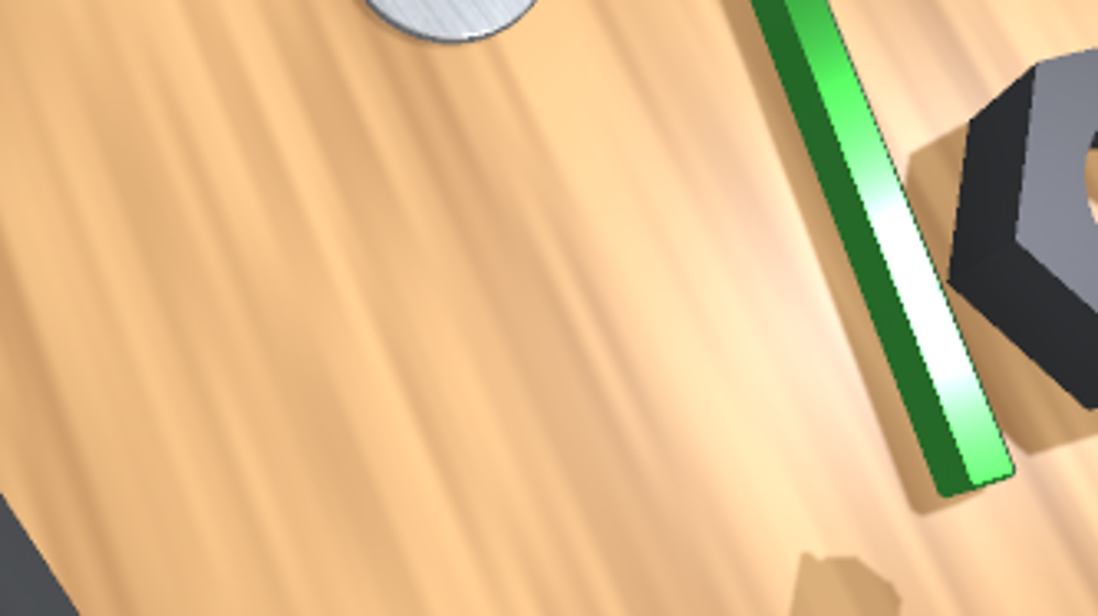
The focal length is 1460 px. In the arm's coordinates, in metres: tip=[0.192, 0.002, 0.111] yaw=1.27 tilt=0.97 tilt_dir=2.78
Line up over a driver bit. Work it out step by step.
Driver bit: pixel (842, 133)
Where the gripper would land if lowered straight down: (454, 476)
Offset right in the image ≈ 0.038 m
Offset up in the image ≈ 0.033 m
Image right, in the arm's axes = (cos(yaw), sin(yaw)) = (cos(1.27), sin(1.27)) = (0.296, 0.955)
Image up, in the arm's axes = (-sin(yaw), cos(yaw)) = (-0.955, 0.296)
Move = offset right × image right + offset up × image up = 0.038 × (0.296, 0.955) + 0.033 × (-0.955, 0.296) = (-0.020, 0.046) m
Goal = tip + move = (0.192, 0.002) + (-0.020, 0.046) = (0.172, 0.048) m
Distance to move = √((-0.020)² + 0.046²) = 0.050 m
Already lined up (within 0.02 m)? 0.050 ≥ 0.02, so no
